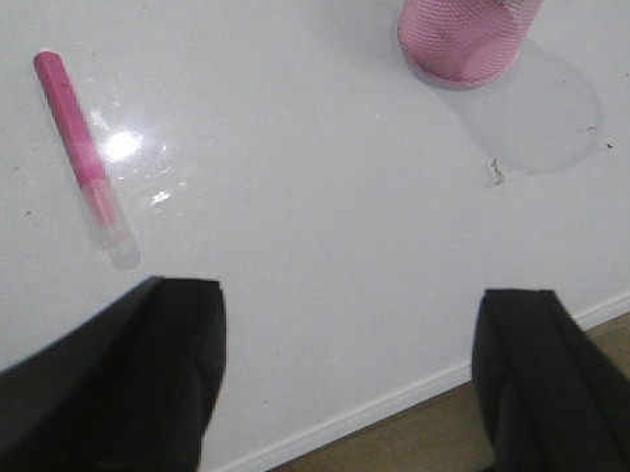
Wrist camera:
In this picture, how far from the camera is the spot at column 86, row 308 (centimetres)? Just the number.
35.3
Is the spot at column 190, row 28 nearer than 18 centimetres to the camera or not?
No
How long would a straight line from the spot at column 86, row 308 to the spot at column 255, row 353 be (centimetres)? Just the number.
9.2
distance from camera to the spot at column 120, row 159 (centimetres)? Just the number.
38.3
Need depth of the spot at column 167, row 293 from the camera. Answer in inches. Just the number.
4.4
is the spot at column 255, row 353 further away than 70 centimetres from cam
No
